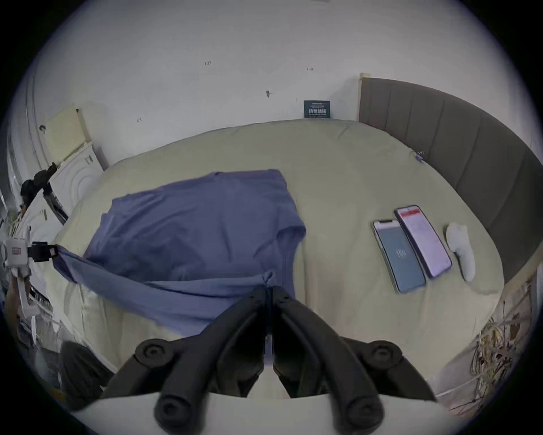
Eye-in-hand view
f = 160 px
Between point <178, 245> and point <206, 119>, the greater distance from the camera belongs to point <206, 119>.
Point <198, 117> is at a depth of 860 mm.
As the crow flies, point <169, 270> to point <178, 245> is 50 mm.
